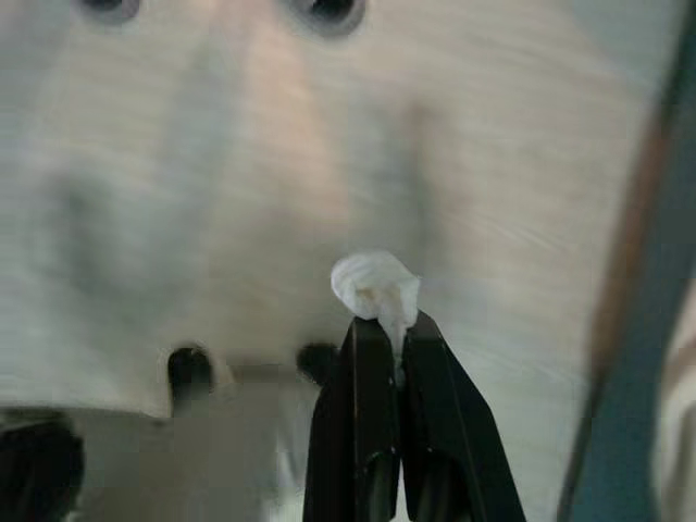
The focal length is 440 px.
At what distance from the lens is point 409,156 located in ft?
2.20

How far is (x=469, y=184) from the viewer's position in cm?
67.2

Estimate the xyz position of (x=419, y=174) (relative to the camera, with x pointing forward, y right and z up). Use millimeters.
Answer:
(676, 107, 125)

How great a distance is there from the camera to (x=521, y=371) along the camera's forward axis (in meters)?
0.69

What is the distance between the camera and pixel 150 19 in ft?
2.25

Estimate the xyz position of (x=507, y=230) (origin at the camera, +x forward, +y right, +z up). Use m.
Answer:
(0.679, 0.244, 0.040)

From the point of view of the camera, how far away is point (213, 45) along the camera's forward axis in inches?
26.54

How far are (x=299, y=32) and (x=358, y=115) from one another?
0.15 m

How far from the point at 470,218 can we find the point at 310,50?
0.35m

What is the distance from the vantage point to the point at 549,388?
696mm

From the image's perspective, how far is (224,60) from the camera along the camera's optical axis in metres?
0.67

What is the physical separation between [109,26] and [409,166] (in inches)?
20.86

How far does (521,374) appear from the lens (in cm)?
69.2

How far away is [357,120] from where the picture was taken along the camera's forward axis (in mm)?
669

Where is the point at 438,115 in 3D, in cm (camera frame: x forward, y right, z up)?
(66.6, 13.5, 21.3)
